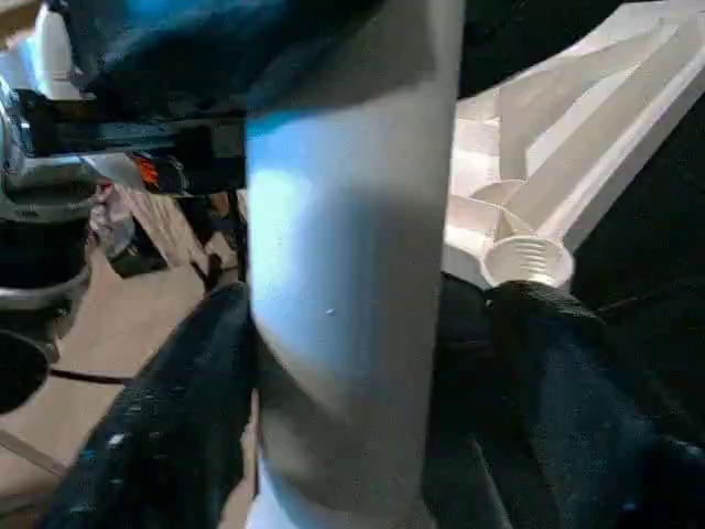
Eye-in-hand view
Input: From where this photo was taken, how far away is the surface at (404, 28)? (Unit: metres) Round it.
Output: 0.06 metres, roughly.
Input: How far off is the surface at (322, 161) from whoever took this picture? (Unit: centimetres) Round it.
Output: Roughly 7 centimetres from the viewpoint.
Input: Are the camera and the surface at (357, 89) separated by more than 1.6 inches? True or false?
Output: true
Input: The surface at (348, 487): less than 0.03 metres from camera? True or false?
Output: false
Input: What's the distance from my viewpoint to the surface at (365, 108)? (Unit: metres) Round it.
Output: That's 0.07 metres.
